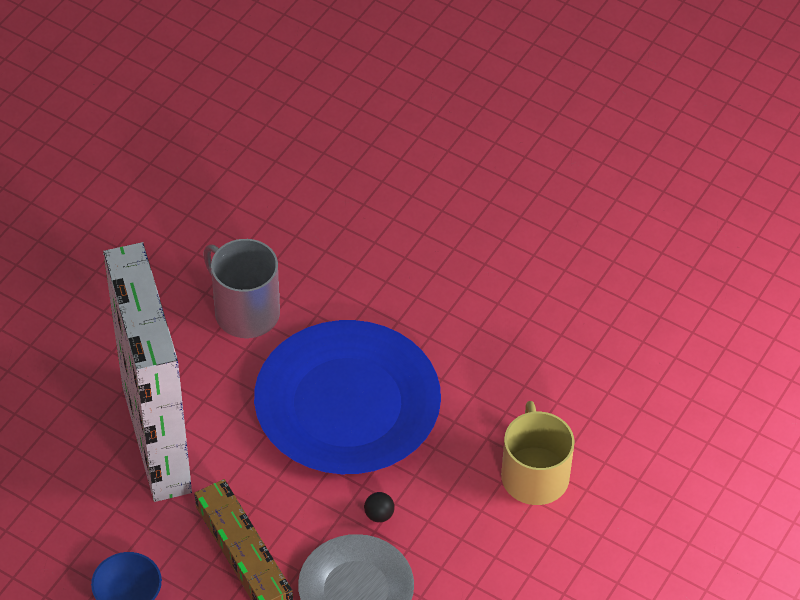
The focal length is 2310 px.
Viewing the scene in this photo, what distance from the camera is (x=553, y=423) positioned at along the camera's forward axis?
3.038 m

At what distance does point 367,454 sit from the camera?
3076 millimetres

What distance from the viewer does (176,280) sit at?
325.8 cm

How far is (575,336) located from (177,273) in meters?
0.568

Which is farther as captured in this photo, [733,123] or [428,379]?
[733,123]

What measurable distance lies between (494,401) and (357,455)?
0.685 feet

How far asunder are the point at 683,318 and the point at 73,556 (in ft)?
2.978

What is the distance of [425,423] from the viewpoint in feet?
10.169

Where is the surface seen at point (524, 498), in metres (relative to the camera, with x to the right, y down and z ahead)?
(0.164, 0.261, 3.037)

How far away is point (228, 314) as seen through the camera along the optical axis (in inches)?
124.63

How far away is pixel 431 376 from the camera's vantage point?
3144 millimetres

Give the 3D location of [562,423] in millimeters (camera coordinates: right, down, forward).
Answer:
(213, 162, 3023)

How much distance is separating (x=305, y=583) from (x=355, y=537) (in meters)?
0.093

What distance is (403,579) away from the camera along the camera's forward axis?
9.710 feet

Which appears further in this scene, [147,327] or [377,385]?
[377,385]

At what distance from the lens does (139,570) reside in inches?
116.80
